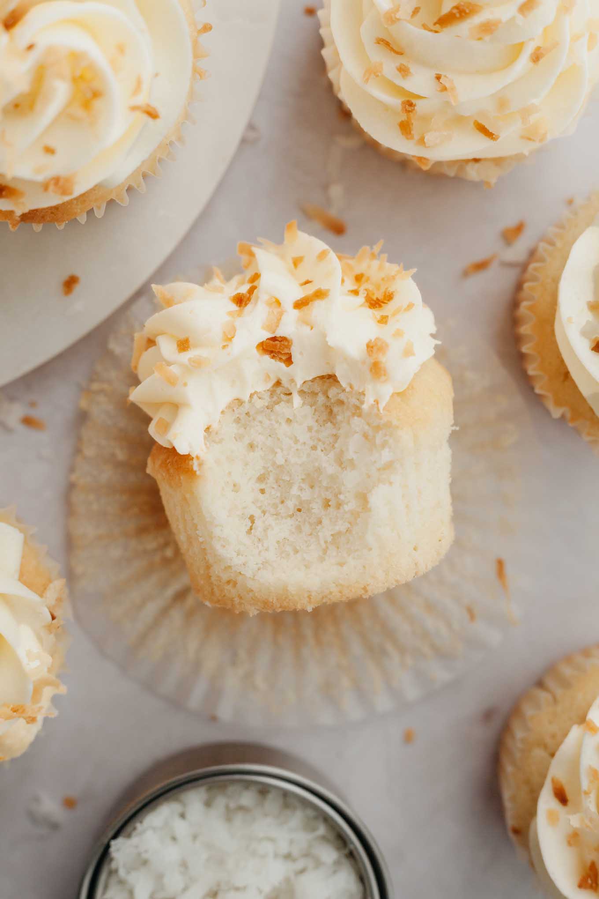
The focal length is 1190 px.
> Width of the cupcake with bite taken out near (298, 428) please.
6.2 cm
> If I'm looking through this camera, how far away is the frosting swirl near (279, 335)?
24.0 cm
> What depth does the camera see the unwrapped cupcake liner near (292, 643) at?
28.0 cm
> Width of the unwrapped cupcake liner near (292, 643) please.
10.5 cm
